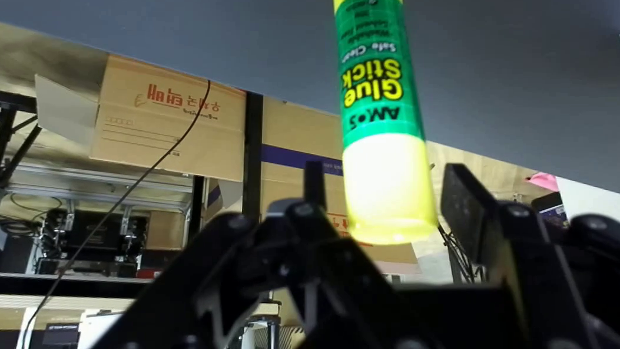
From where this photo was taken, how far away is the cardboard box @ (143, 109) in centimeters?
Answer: The cardboard box @ (143, 109) sits about 119.7 centimeters away.
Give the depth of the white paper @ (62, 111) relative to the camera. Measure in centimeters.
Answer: It's roughly 121.7 centimeters from the lens.
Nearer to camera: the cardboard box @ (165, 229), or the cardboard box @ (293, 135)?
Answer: The cardboard box @ (293, 135) is in front.
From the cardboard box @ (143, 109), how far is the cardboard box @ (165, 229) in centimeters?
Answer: I get 195.0 centimeters.
